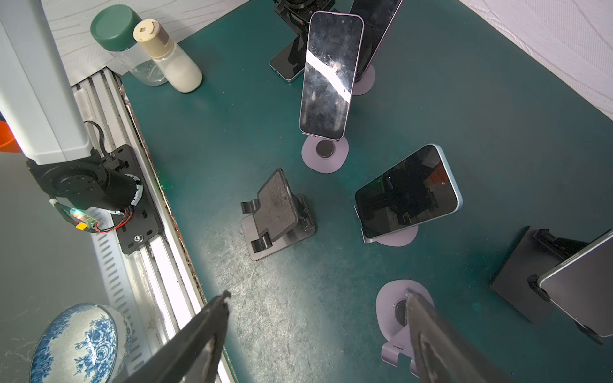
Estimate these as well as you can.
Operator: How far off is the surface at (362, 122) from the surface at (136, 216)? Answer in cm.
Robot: 43.8 cm
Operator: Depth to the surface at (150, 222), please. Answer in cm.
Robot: 37.3 cm
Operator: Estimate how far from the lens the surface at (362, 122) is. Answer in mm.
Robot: 407 mm
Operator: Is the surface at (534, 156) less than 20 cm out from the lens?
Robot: No
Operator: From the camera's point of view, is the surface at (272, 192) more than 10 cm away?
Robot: Yes
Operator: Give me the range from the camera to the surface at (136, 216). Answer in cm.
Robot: 37.8 cm
